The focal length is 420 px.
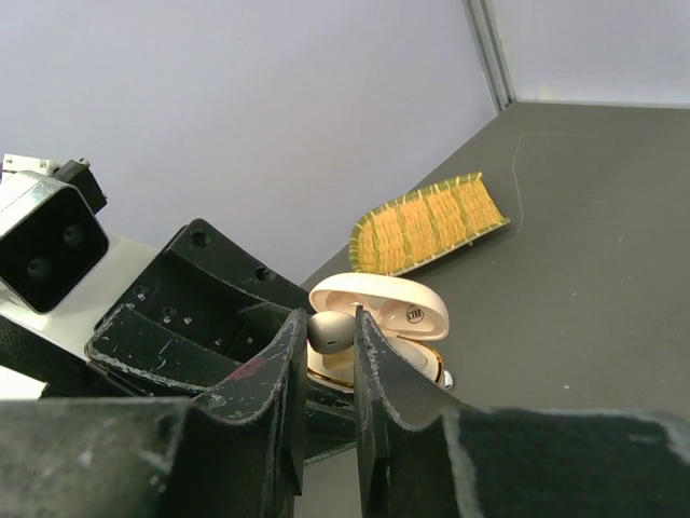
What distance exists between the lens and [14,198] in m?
0.151

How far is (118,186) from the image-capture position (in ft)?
1.800

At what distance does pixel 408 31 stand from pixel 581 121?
0.305 m

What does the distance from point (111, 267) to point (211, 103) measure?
45.1 centimetres

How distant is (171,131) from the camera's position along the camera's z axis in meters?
0.558

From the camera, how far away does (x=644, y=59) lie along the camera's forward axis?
1.887 feet

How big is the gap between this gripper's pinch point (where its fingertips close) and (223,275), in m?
0.061

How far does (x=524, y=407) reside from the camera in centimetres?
37.3

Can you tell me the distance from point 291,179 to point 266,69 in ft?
0.527

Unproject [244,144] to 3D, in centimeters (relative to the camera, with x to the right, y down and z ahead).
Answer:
(-14.6, -17.1, 61.0)

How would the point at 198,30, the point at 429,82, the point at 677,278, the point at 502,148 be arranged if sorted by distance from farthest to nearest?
the point at 429,82 → the point at 502,148 → the point at 198,30 → the point at 677,278

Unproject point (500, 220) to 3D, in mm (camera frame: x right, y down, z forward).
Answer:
(191, -51, 517)

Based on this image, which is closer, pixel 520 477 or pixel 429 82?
pixel 520 477

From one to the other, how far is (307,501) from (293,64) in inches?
21.90

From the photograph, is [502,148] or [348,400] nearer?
[348,400]

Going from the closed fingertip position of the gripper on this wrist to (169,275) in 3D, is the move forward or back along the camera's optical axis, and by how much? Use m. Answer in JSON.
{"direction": "forward", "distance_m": 0.037}

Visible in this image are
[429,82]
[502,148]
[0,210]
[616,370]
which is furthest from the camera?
[429,82]

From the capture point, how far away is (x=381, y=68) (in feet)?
2.218

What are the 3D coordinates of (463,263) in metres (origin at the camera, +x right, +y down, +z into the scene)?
(0.150, 0.002, 0.537)

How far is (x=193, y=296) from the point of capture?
0.190 m

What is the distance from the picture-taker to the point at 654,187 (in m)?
0.479

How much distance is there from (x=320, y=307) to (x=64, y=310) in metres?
0.105

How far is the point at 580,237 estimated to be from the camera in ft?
1.566

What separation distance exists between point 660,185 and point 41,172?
0.575 m

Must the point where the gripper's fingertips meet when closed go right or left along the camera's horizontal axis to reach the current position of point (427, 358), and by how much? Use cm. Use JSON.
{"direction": "right", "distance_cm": 3.3}

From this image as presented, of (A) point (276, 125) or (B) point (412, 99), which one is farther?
(B) point (412, 99)

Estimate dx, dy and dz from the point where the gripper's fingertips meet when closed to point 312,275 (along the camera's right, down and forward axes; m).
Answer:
(-0.049, 0.001, 0.540)
